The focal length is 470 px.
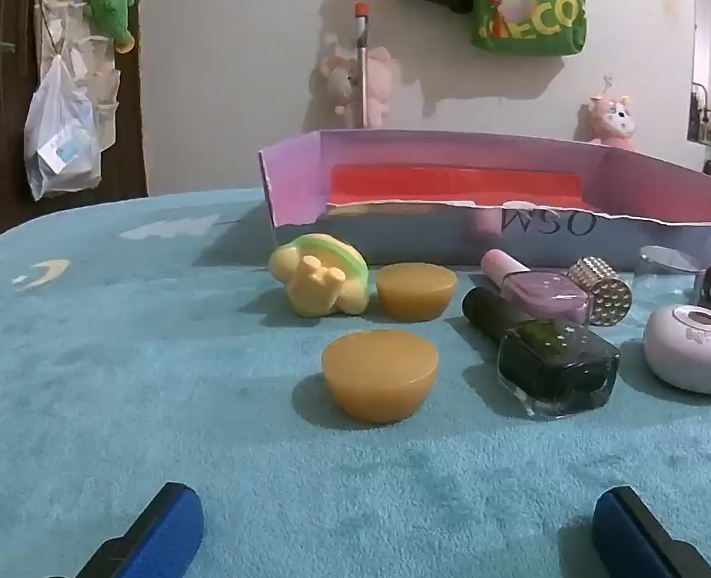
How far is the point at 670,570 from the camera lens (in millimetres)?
60

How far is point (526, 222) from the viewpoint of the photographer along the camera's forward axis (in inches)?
9.95

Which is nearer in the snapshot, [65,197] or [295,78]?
[65,197]

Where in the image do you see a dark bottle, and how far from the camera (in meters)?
[558, 365], 0.136 meters

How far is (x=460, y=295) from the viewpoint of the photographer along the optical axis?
23.4 centimetres

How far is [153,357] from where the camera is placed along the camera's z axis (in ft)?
0.611

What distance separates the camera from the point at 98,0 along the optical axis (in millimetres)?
858

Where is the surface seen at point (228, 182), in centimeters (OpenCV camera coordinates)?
(-39.1, -33.6, 141.3)

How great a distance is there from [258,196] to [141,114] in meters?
1.103

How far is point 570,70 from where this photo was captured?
1.226 m

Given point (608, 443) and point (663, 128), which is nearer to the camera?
point (608, 443)

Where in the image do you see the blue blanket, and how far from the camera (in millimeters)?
(15, 419), 146 millimeters

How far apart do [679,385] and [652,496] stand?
0.202 ft

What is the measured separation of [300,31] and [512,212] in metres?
1.240

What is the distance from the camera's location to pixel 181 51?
125.6 centimetres

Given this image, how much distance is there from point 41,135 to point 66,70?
0.605 feet

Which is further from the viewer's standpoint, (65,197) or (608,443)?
(65,197)

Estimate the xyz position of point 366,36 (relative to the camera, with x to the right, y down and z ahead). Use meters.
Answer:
(0.018, -0.729, 1.231)

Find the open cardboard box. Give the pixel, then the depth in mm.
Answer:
(669, 192), 340 mm

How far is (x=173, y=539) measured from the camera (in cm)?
8.8
